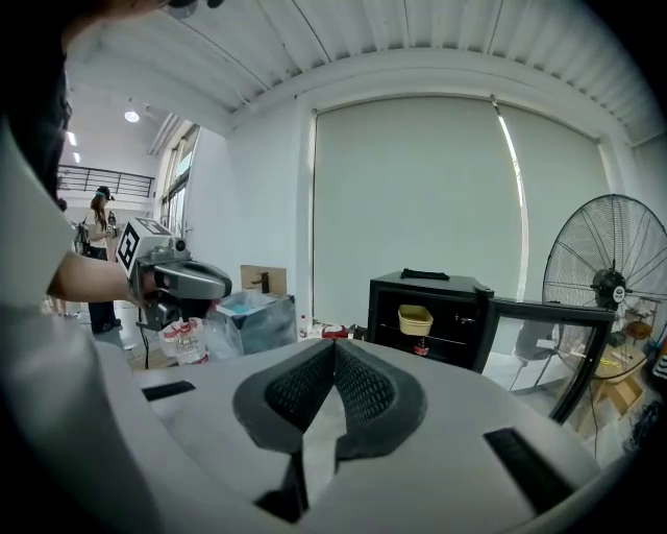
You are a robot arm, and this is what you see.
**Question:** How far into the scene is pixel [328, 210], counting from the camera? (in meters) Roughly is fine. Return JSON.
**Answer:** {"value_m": 1.37}

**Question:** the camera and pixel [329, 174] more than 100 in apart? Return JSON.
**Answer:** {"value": false}

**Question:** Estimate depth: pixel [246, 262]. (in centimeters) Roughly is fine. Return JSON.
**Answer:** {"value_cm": 147}

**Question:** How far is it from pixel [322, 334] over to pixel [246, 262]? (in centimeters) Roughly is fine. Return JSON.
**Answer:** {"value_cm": 102}

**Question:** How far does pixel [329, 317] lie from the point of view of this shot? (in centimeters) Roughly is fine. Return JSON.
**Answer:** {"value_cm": 145}

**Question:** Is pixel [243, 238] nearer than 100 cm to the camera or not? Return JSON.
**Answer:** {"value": false}

